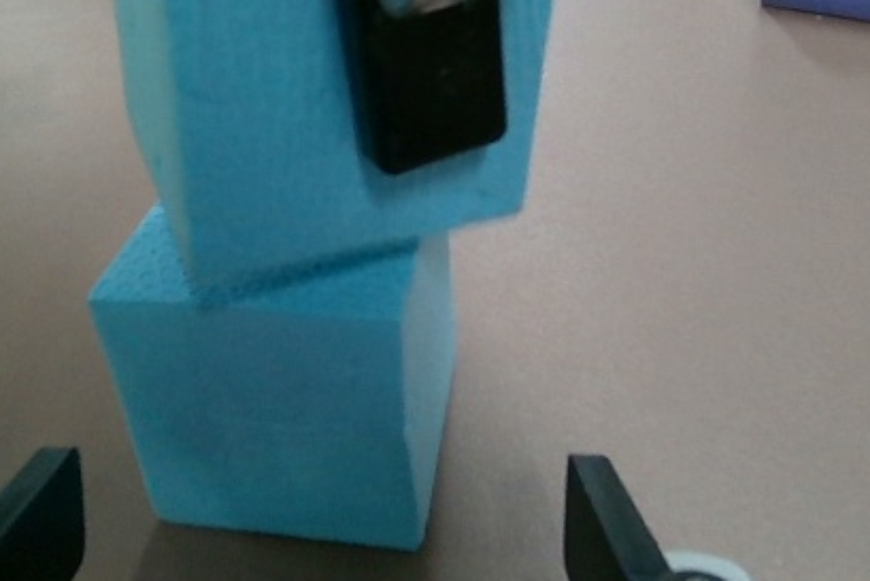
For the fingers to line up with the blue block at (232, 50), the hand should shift 1.2 cm left.
